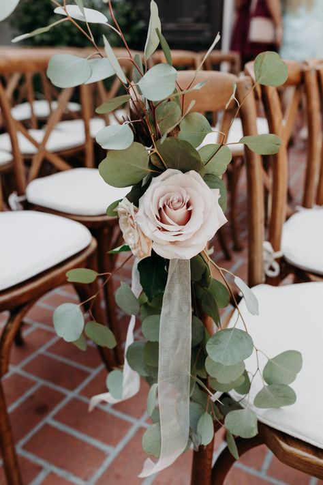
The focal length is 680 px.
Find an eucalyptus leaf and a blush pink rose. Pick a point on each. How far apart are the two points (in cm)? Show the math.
Eucalyptus leaf: pixel (82, 14), depth ≈ 80.2 cm
Blush pink rose: pixel (179, 214), depth ≈ 79.5 cm
Difference across the image ≈ 26.2 cm
Depth difference = 80.2 − 79.5 = 0.7 cm
Total distance = √(difference across the image² + depth difference²) = √(26.2² + 0.7²) = 26.2 cm
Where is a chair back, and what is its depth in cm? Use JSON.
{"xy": [283, 128], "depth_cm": 161.1}
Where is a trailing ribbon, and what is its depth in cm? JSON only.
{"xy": [174, 365], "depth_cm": 91.0}
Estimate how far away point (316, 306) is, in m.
1.180
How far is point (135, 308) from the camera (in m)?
0.993
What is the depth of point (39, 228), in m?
1.499
